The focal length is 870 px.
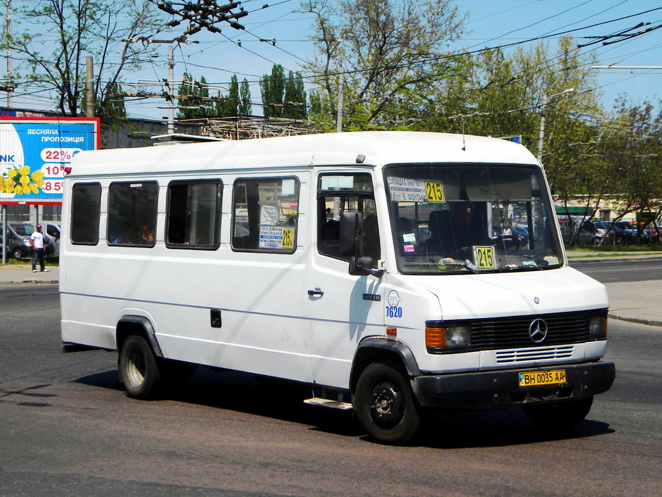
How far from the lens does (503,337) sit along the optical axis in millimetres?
6551

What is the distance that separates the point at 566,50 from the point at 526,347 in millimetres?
55228

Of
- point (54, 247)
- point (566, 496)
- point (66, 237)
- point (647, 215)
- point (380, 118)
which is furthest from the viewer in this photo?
point (647, 215)

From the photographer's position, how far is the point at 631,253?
50062 mm

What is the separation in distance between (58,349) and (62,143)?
76.0ft

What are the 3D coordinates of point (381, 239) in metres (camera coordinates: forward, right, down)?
(6.87, 0.40, -0.07)

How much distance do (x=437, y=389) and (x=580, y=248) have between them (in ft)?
165

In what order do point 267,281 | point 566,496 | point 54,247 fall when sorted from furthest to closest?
point 54,247
point 267,281
point 566,496

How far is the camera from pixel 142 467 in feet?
20.3

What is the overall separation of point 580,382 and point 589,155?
48.2 meters

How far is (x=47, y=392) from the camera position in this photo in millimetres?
9469

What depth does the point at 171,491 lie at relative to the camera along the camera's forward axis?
5539mm

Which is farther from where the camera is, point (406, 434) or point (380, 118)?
point (380, 118)

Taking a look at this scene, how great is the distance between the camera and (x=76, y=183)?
33.5 ft

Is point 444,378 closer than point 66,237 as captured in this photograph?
Yes

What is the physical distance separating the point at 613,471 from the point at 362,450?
72.0 inches

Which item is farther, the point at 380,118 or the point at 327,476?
the point at 380,118

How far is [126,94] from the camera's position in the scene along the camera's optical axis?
3909 centimetres

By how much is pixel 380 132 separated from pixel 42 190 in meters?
28.9

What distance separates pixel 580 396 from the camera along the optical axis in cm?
674

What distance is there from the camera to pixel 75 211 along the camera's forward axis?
10172 millimetres

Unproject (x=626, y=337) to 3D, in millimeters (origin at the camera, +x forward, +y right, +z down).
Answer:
(14359, 4893, 1477)

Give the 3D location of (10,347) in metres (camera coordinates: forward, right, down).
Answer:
(12.77, -4.72, 1.46)
